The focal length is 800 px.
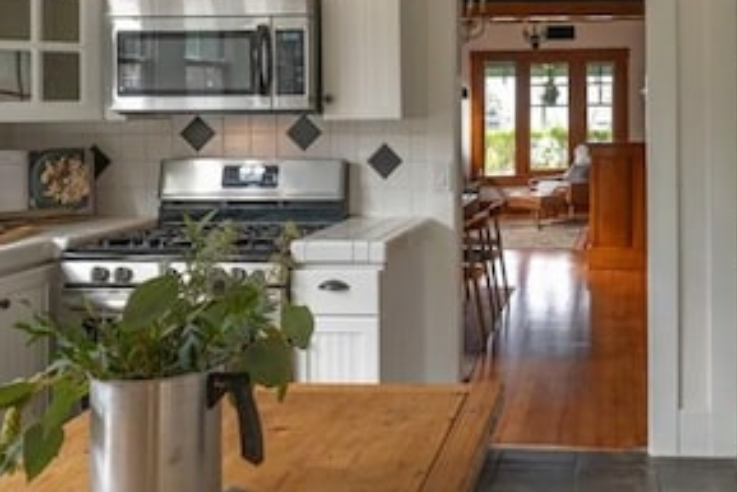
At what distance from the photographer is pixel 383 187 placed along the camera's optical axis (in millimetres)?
3397

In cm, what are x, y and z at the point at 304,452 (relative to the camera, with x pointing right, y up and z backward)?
(-8, -29, -123)

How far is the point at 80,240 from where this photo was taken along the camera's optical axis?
302 cm

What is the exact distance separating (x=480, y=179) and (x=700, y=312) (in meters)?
7.08

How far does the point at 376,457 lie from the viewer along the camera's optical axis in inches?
47.2

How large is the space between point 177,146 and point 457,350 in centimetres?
148

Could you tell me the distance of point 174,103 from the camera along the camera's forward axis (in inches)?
124

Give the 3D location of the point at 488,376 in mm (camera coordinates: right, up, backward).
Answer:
(662, -690, -4369)

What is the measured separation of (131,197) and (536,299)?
3348mm

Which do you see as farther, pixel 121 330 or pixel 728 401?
pixel 728 401

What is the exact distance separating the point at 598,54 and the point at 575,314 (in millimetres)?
6439

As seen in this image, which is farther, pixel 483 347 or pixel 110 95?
pixel 483 347

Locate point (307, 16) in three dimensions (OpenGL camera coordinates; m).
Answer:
(-0.22, 0.86, -2.96)

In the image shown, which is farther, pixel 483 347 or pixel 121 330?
pixel 483 347

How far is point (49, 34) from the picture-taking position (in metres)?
3.19

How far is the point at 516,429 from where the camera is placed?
3588 mm

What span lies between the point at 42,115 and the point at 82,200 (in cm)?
47

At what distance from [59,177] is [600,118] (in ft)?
29.2

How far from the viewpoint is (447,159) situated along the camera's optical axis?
330cm

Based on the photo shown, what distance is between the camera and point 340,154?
3.41 meters

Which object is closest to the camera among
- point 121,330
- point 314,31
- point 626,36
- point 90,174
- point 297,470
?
point 121,330

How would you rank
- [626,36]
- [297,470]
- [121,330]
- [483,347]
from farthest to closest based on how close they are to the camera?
[626,36] > [483,347] > [297,470] > [121,330]

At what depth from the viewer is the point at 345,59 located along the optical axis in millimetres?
3060
